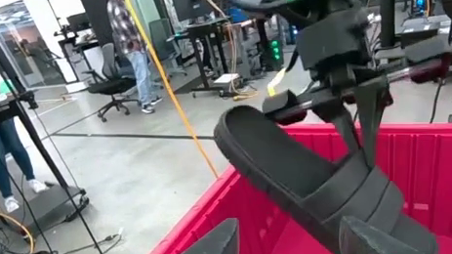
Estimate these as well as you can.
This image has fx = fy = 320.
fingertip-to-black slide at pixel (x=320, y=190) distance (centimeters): 17.3
